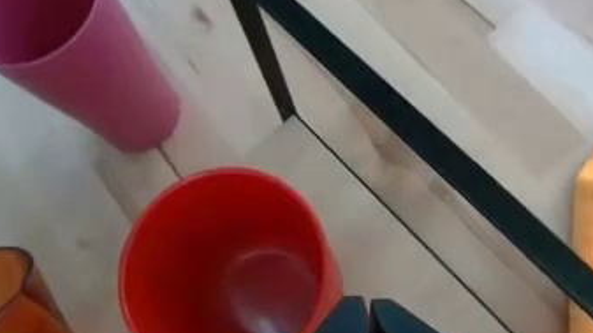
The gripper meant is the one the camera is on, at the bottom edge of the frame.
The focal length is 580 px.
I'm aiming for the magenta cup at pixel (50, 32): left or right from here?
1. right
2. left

2.

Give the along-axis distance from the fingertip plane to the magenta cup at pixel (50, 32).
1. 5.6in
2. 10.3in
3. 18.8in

2.

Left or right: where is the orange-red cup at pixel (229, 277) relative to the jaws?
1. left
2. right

1.

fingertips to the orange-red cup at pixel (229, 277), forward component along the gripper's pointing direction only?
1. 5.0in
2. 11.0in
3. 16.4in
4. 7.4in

4.

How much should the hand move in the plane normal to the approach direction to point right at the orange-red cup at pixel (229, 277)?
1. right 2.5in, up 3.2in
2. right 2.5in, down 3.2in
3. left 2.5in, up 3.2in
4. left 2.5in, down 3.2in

4.

